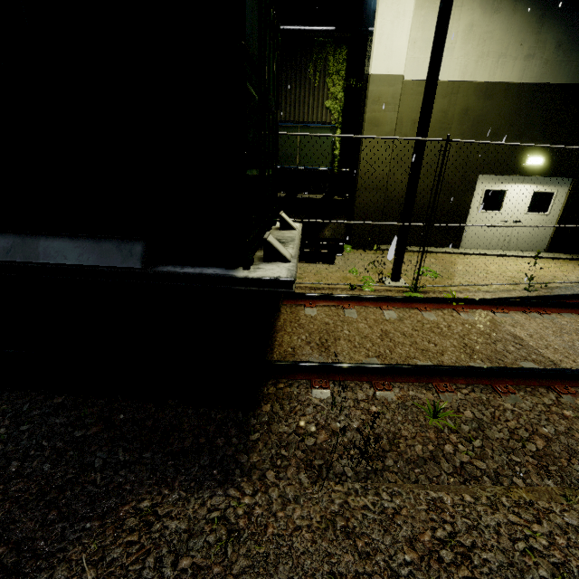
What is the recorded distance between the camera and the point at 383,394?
10.7ft

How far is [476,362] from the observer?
3.91 meters

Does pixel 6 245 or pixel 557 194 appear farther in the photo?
pixel 557 194

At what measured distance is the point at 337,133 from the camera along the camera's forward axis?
1069cm

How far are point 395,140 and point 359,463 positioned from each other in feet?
31.3

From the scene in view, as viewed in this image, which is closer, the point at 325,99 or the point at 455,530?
the point at 455,530

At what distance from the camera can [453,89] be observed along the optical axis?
8.62 m

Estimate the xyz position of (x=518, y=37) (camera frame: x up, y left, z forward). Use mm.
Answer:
(7037, -6406, 8086)

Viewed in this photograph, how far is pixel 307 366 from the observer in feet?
11.2

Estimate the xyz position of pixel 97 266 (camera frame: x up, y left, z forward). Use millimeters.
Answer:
(207, 1722, 2594)

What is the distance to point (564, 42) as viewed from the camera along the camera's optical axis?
8.07 metres

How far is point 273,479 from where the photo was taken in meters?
2.47

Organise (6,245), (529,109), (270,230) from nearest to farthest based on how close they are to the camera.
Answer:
1. (6,245)
2. (270,230)
3. (529,109)

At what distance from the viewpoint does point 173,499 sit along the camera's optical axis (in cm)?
226

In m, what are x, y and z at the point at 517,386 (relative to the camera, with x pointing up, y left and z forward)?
(-1.17, -2.75, 3.48)

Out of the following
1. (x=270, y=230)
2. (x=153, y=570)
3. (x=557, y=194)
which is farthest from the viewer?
(x=557, y=194)

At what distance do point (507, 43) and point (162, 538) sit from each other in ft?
41.7

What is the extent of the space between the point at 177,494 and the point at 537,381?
4.10 m

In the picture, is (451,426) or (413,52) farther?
(413,52)

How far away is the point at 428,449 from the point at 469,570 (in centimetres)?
92

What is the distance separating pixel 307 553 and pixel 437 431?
1717 mm

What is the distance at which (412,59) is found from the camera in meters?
8.41

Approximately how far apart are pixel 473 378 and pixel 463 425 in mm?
755
